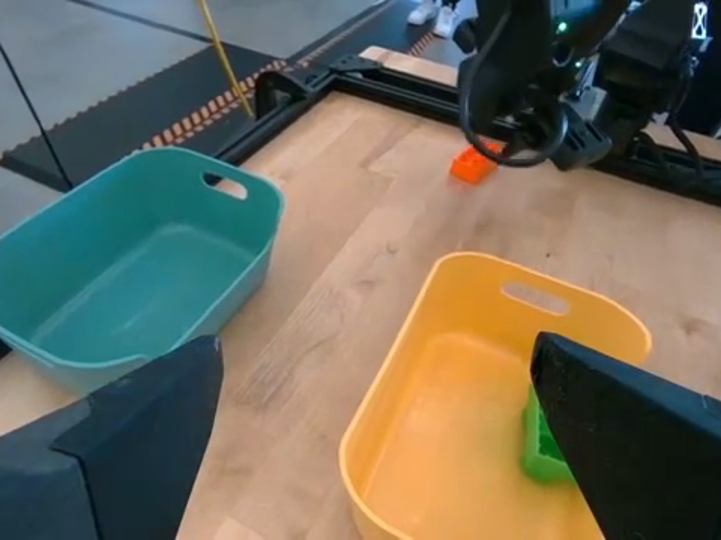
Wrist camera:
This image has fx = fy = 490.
Is the spot at pixel (108, 218) further back in the scene than the spot at pixel (101, 138)?
no
What's the depth to the spot at pixel (156, 302), in cm?
38.6 cm
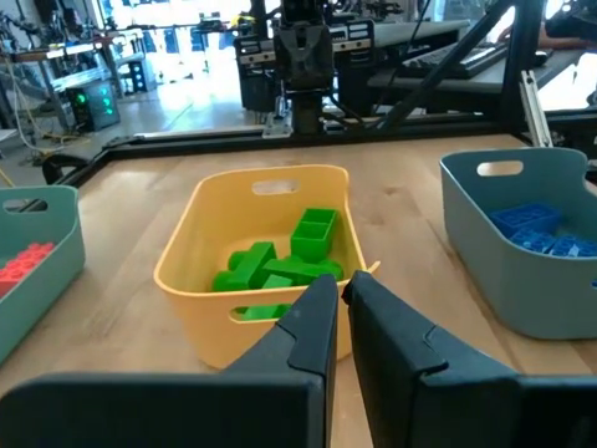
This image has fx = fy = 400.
Is the spot at pixel (367, 242) further back in the scene than the spot at pixel (302, 142)?
no
What's the depth to the spot at pixel (156, 45), in cm?
511.2 cm
